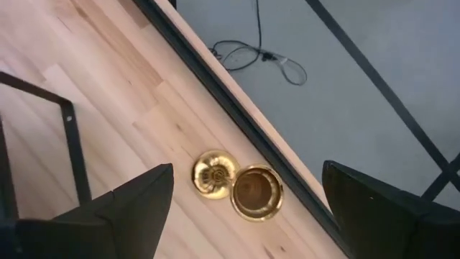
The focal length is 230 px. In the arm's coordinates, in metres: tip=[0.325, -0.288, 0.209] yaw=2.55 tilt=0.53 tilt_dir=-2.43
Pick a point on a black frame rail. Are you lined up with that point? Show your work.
Black frame rail: at (11, 81)
Where the gripper would land: (211, 167)
Error right in the image ≈ -0.189 m
Error up in the image ≈ 0.074 m
Image right, in the arm's axes = (cos(yaw), sin(yaw)) = (cos(2.55), sin(2.55)) = (-0.830, 0.558)
Image up, in the arm's axes = (-sin(yaw), cos(yaw)) = (-0.558, -0.830)
Move = error right × image right + error up × image up = -0.189 × (-0.830, 0.558) + 0.074 × (-0.558, -0.830) = (0.116, -0.167) m
Goal = tip + move = (0.325, -0.288) + (0.116, -0.167) = (0.441, -0.455) m
Distance to move = √(0.116² + (-0.167)²) = 0.203 m
Lined up (within 0.02 m)? 0.203 ≥ 0.02, so no
